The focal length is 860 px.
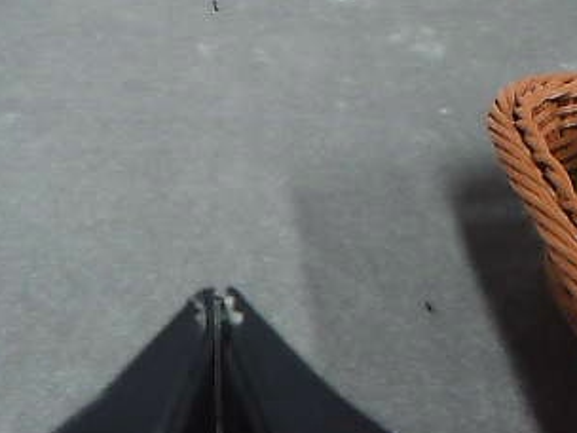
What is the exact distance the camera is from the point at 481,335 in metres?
0.30

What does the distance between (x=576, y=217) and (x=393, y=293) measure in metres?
0.08

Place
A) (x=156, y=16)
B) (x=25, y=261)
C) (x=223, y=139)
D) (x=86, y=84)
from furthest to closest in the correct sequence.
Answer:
(x=156, y=16) > (x=86, y=84) > (x=223, y=139) > (x=25, y=261)

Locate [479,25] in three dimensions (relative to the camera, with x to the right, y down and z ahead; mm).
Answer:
(107, -107, 488)

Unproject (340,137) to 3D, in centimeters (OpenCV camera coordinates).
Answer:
(2.3, -3.5, 38.8)

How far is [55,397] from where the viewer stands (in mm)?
265

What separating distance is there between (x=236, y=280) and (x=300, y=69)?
0.16 m

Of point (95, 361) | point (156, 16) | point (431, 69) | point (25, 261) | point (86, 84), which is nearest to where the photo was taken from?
point (95, 361)

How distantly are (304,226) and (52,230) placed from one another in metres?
0.10

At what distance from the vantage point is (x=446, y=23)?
0.49 m

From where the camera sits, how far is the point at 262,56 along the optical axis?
0.45 m

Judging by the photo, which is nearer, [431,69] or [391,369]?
[391,369]

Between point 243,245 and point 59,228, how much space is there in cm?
7.1

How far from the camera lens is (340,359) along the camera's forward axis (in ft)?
0.94

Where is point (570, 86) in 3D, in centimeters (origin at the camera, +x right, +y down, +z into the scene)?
(9.7, -4.5, 30.4)

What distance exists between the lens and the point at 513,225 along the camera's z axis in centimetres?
34.6

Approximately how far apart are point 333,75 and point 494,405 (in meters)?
0.21

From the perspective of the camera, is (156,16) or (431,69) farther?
(156,16)

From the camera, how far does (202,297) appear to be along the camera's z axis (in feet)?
0.43

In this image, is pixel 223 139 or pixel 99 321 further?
pixel 223 139

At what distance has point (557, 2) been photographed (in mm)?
516

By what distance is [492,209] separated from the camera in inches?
13.89

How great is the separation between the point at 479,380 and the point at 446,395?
13mm
